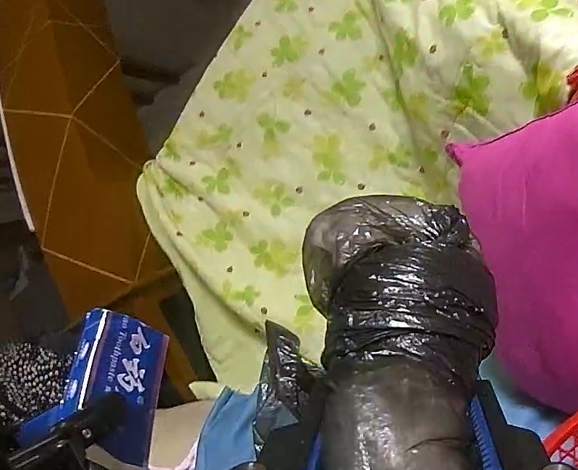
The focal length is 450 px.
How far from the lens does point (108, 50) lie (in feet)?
5.161

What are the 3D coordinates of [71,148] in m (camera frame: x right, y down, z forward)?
(-0.719, -0.283, 1.313)

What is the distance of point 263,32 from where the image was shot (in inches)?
49.91

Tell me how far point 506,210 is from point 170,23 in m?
3.676

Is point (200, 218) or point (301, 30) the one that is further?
point (200, 218)

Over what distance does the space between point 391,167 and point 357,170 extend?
0.093 meters

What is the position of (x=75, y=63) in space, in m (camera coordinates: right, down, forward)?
(-0.786, -0.602, 1.372)

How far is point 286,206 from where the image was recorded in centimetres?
125.9

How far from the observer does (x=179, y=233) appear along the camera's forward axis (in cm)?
134.7

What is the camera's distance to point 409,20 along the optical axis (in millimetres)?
860

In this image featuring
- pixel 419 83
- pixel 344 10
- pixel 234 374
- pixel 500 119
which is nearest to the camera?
pixel 500 119

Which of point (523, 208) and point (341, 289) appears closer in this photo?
point (341, 289)

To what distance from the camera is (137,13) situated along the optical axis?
121.31 inches

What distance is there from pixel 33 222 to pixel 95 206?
344mm

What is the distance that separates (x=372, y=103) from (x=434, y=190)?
0.300 metres

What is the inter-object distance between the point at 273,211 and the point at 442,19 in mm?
700

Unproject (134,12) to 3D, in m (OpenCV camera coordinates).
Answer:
(-1.300, -1.715, 3.045)

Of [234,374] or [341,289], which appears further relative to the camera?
[234,374]

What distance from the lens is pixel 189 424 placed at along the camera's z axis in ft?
3.485

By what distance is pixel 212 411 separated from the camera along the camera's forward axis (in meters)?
0.939

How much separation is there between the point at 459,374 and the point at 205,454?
903mm

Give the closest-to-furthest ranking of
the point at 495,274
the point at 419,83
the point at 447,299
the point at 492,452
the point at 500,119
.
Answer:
the point at 492,452 < the point at 447,299 < the point at 495,274 < the point at 500,119 < the point at 419,83

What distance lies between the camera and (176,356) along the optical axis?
4.246ft
